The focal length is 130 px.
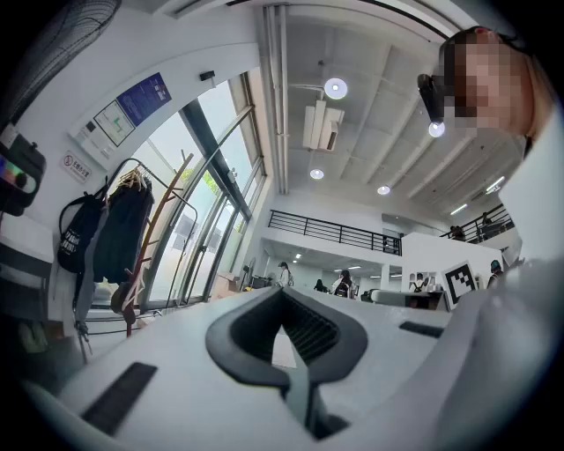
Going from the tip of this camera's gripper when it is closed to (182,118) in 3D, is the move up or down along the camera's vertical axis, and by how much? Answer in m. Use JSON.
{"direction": "up", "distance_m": 1.370}

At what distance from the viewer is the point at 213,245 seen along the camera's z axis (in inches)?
103.05

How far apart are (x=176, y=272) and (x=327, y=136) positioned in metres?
4.42

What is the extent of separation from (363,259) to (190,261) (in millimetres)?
5509

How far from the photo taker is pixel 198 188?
6.265ft

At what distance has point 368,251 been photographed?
4690 millimetres

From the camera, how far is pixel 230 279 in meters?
2.62

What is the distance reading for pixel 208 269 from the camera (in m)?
2.55

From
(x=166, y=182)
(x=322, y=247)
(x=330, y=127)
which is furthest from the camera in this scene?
(x=322, y=247)

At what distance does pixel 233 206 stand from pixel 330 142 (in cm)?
313.7

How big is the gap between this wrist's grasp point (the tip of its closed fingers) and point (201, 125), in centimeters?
221.4

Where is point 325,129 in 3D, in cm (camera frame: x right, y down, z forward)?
(134.8, -267.6, 333.9)

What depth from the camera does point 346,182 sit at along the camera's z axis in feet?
20.32

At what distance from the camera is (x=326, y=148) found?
3.55 m

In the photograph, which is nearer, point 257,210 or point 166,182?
point 166,182

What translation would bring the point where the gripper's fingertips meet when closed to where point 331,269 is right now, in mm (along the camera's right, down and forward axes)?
(2807, 2664, 6543)

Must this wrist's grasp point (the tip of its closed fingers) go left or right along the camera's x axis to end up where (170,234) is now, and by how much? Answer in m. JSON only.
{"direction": "left", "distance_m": 1.455}

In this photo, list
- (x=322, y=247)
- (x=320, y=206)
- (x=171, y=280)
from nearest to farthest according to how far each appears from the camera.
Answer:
1. (x=171, y=280)
2. (x=322, y=247)
3. (x=320, y=206)

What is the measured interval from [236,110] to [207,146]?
4.508 feet

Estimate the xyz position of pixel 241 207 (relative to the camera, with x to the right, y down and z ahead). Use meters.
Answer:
(-1.015, -0.336, 3.474)

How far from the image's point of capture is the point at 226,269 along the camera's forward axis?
3339mm

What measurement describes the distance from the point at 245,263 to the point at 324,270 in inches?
189.24

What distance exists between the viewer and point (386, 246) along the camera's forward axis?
4.70 meters

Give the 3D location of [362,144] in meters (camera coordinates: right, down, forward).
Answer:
(3.135, -2.878, 4.138)

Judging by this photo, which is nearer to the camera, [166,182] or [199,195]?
[166,182]

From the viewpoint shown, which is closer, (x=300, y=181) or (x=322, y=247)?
(x=322, y=247)

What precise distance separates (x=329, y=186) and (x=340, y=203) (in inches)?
40.93
